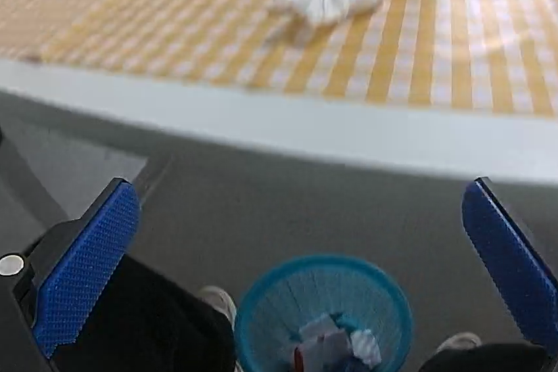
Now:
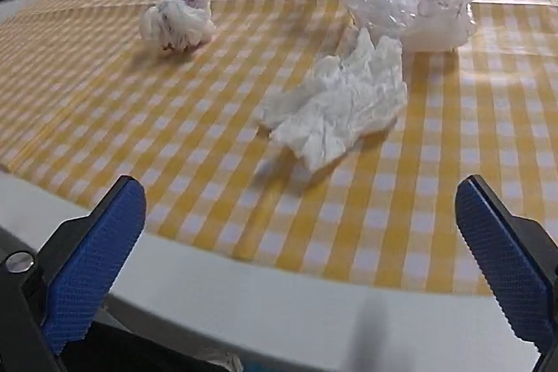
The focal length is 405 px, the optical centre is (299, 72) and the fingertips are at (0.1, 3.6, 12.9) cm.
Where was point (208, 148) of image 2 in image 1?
[225, 25]
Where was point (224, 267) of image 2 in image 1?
[240, 95]
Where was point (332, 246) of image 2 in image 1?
[329, 77]
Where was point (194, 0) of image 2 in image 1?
out of view
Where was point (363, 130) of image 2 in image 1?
[354, 4]
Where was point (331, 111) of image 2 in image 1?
out of view
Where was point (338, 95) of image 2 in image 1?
out of view
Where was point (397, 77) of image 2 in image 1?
out of view
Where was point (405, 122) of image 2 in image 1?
[390, 6]
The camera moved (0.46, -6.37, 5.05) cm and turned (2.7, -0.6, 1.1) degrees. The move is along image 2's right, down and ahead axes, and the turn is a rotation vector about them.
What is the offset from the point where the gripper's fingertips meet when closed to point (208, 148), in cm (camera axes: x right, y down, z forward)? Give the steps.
In image 1: (225, 25)
Lens distortion: small
With the camera's turn undone = (225, 25) rotated by (-2.7, 0.6, -1.1) degrees = (229, 46)
Disparity in y = 46 - 148 = -102 px
Pixels from centre = 46 - 72 = -26 px
Depth = (focal length · move down - pixels from centre · move ahead) / disparity = (405 · (-6.37) - (-26) · 5.05) / (-102) = (-2579.85 - (-131.3)) / (-102) = -2448.55 / (-102) = 24.0 cm
Right of the camera = (x - centre x) · depth / focal length = (208 - 299) · 24.0 / 405 = -5.4 cm
Down from the camera = (y - centre y) · depth / focal length = (148 - 72) · 24.0 / 405 = 4.5 cm
From the fingertips = (right, down, depth) - fingertips = (-5.4, 4.5, 24.0) - (0.1, 3.6, 12.9) = (-5.5, 0.9, 11.1) cm
Would closing now pinch that exact spot? no
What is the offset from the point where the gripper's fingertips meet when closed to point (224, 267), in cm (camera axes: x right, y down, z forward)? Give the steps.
In image 1: (240, 95)
Lens distortion: too large to triangulate
Depth ≈ 16.3 cm
Right of the camera ≈ -3.3 cm
Down from the camera ≈ 8.7 cm
From the fingertips = (right, down, depth) - fingertips = (-3.3, 8.7, 16.3) - (0.1, 3.6, 12.9) = (-3.4, 5.1, 3.4) cm
Would closing now pinch that exact spot? no
